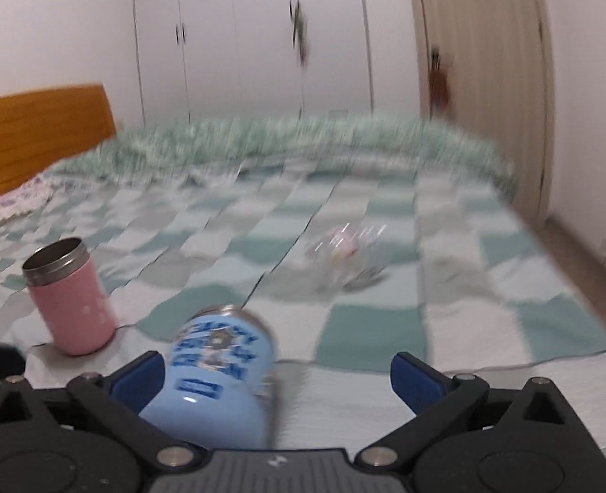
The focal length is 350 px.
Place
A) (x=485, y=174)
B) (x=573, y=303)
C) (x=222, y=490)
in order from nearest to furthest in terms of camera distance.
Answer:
(x=222, y=490) < (x=573, y=303) < (x=485, y=174)

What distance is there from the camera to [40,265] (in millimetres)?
279

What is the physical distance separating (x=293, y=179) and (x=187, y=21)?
6.345 ft

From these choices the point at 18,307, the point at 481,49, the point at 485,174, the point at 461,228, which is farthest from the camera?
the point at 481,49

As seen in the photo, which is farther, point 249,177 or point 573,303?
point 249,177

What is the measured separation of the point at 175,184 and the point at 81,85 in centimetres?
143.2

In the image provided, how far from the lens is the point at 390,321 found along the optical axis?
0.33 m

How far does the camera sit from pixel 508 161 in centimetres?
185.6

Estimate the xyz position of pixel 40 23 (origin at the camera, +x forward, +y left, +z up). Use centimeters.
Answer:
(127.8, 150.1, 137.6)

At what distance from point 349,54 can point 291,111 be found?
52.7cm

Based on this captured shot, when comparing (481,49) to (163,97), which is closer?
(481,49)

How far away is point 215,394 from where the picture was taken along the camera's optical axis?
0.547 ft

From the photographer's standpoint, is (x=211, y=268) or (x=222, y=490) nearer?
(x=222, y=490)

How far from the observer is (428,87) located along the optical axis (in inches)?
71.73

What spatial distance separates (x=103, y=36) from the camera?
1.81 metres

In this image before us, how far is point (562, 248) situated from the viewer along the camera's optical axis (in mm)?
1593

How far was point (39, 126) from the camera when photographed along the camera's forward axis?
1.39 metres

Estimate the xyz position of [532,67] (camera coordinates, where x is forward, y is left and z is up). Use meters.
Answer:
(1.573, -1.410, 1.120)

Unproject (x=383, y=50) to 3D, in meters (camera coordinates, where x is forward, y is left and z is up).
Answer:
(1.811, -0.492, 1.180)

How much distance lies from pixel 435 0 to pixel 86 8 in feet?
7.29

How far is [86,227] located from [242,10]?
1.92m

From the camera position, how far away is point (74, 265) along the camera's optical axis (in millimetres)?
278

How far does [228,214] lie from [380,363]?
1.644 ft
